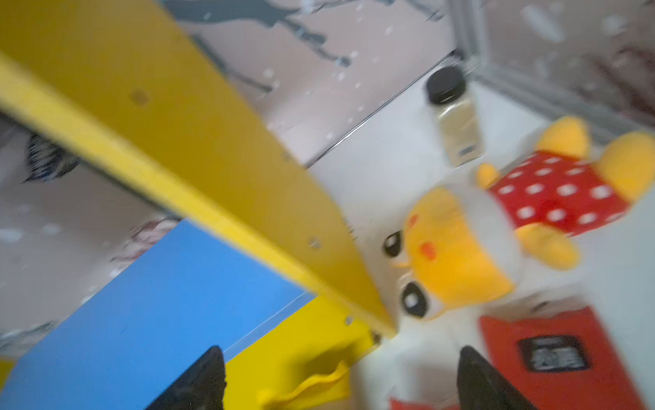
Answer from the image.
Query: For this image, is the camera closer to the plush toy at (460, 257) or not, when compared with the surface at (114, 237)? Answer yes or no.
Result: yes
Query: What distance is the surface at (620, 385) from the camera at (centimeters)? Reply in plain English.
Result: The surface at (620, 385) lies at roughly 15.2cm from the camera.
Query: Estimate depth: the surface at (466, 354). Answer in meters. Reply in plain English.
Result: From the lens, the surface at (466, 354) is about 0.085m away.
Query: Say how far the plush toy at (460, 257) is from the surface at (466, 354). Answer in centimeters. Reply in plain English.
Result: The segment joining the plush toy at (460, 257) and the surface at (466, 354) has a length of 12.5cm.
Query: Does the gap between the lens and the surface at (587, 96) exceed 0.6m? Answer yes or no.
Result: no
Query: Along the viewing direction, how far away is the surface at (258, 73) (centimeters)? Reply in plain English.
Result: The estimated depth of the surface at (258, 73) from the camera is 44.8cm.
